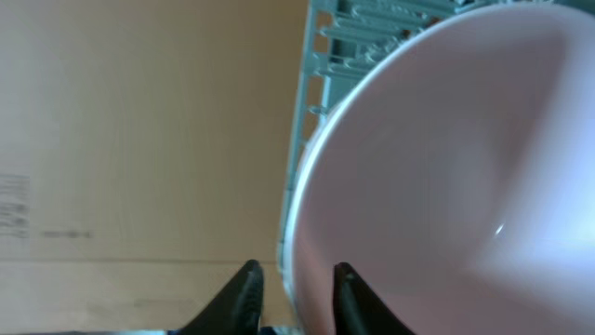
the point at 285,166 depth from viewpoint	610 mm
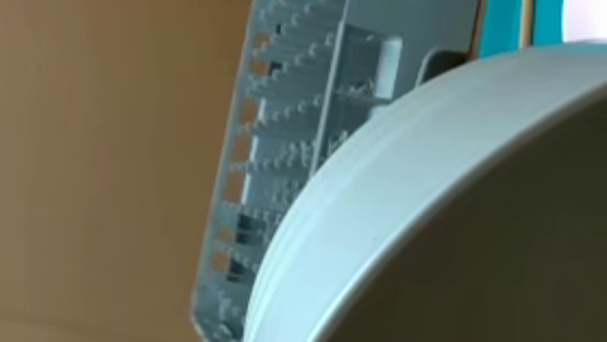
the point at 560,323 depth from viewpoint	143 mm
